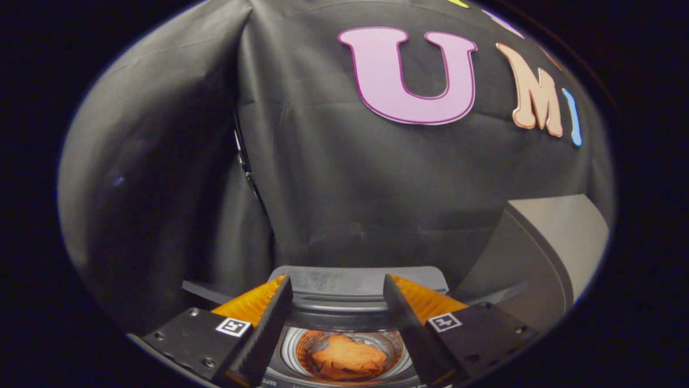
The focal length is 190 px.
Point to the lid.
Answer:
(545, 247)

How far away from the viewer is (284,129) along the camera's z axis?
363 millimetres

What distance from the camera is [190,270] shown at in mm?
222

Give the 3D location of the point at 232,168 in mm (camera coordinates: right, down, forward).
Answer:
(-223, -60, 330)

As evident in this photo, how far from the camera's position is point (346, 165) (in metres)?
0.449

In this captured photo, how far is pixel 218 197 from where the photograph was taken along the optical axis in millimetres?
299

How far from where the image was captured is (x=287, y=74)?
31.4 cm

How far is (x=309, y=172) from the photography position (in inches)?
17.47

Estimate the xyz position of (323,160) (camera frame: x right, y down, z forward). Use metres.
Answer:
(-0.049, -0.090, 0.439)

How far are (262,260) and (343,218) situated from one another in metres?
0.246

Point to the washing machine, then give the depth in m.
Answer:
(336, 287), 0.309 m

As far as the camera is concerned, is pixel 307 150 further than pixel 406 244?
No

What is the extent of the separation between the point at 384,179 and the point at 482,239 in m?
0.406

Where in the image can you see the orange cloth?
[349,358]

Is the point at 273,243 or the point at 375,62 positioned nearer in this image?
the point at 375,62

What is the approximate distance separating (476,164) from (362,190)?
310 millimetres

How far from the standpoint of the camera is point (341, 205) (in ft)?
1.626

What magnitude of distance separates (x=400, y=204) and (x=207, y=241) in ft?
1.483

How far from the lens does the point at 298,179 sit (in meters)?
0.437

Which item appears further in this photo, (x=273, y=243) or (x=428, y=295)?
(x=273, y=243)
